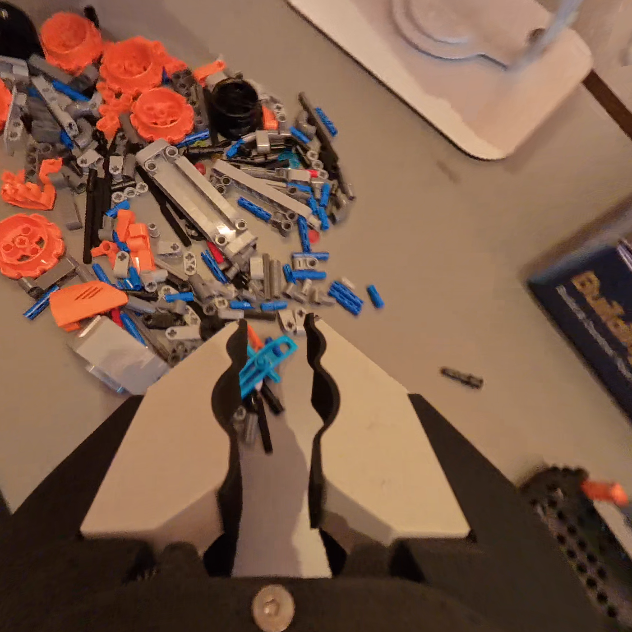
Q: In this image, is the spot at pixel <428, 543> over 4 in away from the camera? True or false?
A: False
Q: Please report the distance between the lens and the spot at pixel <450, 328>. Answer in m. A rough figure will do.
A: Approximately 0.25 m
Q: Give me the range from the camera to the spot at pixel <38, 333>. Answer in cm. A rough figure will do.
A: Approximately 19 cm
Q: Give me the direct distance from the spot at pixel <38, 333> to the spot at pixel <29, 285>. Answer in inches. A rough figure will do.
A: Approximately 1 in
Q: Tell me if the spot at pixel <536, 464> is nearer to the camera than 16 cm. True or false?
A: False
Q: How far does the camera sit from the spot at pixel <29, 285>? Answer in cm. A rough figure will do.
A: Approximately 19 cm
